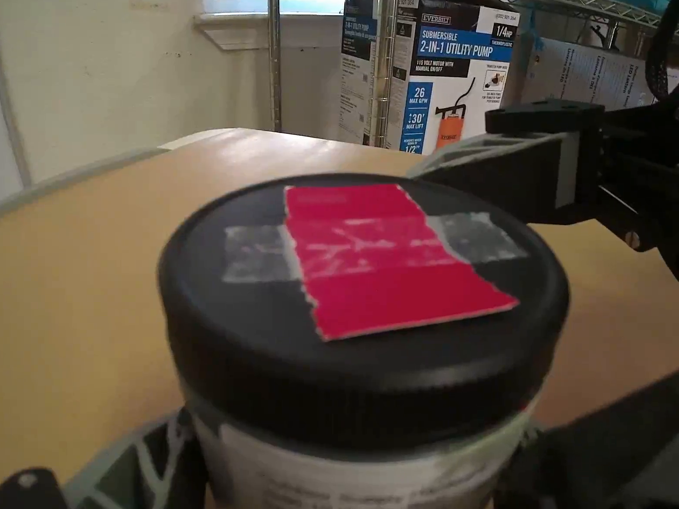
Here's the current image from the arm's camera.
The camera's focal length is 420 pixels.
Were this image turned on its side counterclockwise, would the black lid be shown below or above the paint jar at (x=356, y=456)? Below
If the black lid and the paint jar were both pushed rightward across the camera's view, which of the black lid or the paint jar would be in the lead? The paint jar
